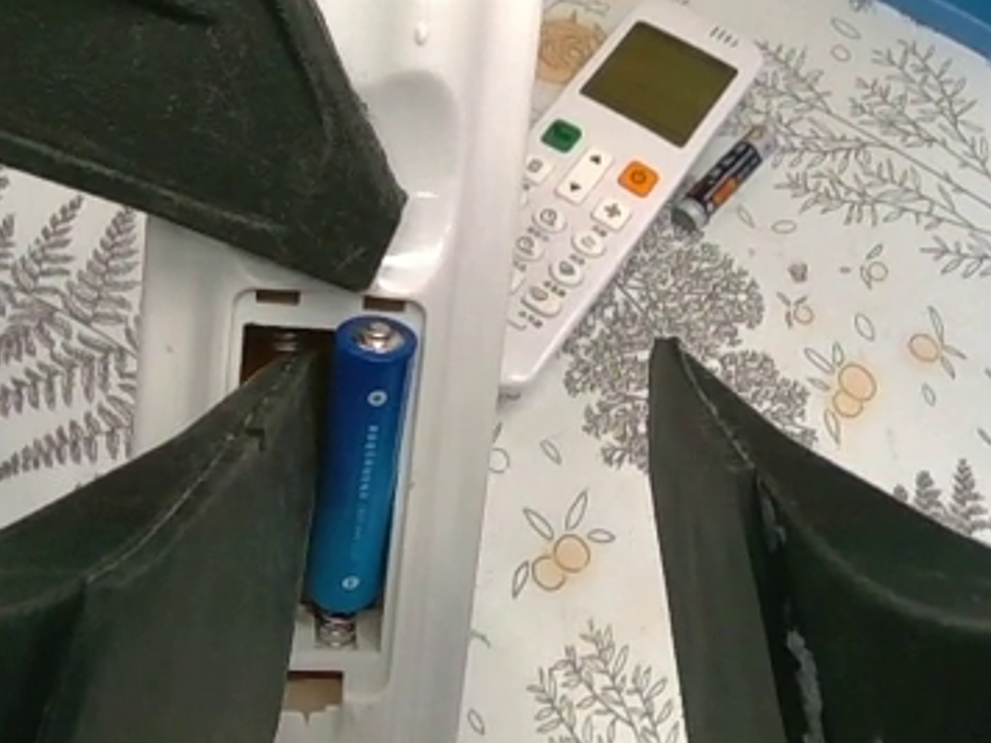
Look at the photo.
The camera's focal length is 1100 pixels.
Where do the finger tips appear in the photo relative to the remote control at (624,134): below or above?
Below.
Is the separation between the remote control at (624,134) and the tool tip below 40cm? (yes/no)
Yes.
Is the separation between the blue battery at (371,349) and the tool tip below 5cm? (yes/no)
Yes.
